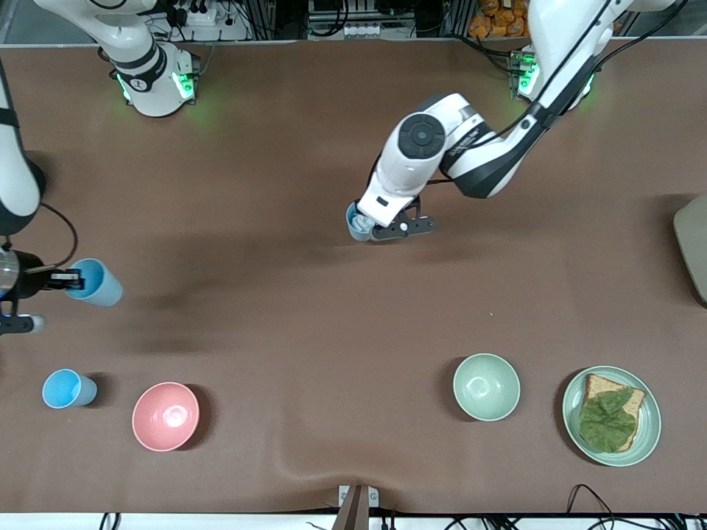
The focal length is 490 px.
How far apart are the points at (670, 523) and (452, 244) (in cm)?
69.3
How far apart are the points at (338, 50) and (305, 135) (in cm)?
28.6
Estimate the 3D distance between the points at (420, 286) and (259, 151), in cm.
53.7
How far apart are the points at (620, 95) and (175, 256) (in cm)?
120.9
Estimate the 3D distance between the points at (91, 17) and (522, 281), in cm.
107.7
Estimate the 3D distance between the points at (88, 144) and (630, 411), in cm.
140.9
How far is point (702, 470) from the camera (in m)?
0.959
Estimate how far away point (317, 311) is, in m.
1.088
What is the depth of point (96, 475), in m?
0.980
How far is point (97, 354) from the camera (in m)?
1.066
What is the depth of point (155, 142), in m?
1.252
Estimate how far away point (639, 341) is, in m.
1.053
